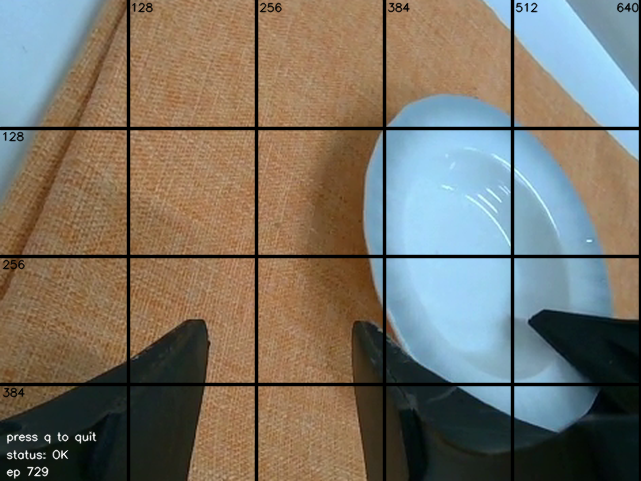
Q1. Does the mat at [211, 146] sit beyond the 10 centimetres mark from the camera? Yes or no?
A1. Yes.

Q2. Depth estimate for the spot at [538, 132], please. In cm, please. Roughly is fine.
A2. About 40 centimetres.

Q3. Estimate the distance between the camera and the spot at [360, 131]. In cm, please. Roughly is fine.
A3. About 28 centimetres.

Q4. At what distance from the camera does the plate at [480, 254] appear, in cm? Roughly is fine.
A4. About 31 centimetres.

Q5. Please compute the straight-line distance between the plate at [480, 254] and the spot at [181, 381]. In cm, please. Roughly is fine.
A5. About 23 centimetres.

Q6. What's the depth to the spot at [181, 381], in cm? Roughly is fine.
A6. About 12 centimetres.

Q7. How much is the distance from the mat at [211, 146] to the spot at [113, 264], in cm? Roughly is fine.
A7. About 7 centimetres.

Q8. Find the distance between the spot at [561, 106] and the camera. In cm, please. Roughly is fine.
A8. About 42 centimetres.

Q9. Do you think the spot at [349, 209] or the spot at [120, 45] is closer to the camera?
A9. The spot at [120, 45].

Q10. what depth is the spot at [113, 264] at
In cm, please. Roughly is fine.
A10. About 18 centimetres.

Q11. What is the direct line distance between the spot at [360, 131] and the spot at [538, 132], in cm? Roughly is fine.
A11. About 19 centimetres.

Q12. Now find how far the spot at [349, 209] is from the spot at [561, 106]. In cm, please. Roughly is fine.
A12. About 25 centimetres.

